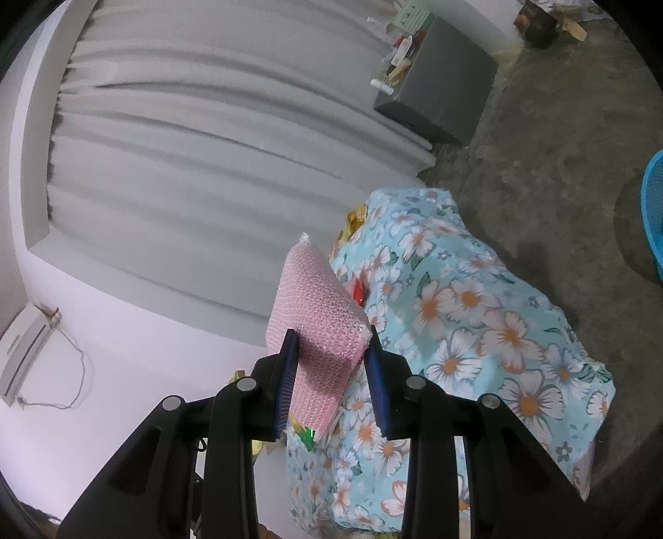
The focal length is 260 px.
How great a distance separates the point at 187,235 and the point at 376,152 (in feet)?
3.481

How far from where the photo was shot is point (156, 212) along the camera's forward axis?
1.105 metres

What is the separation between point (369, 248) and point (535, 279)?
0.517m

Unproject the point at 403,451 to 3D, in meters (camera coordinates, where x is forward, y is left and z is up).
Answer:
(0.216, -0.080, -0.190)

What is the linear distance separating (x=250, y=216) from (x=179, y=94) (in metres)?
0.738

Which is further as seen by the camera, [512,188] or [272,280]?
[272,280]

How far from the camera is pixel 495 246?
2.363 ft

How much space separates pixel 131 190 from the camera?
3.319 ft

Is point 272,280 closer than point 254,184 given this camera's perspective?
No

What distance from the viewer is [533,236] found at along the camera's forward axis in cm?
57.8

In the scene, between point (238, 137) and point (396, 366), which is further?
point (238, 137)

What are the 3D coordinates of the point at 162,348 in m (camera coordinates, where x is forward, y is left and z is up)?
(1.295, 1.036, -0.465)

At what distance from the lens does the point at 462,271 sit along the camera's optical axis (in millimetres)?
260

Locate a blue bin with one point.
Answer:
[655, 216]

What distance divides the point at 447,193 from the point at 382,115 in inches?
31.13

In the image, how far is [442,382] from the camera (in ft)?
0.710

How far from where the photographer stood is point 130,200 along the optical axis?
1034 mm

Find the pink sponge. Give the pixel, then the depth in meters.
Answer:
[315, 319], 0.118 meters

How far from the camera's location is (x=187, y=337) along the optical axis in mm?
1282
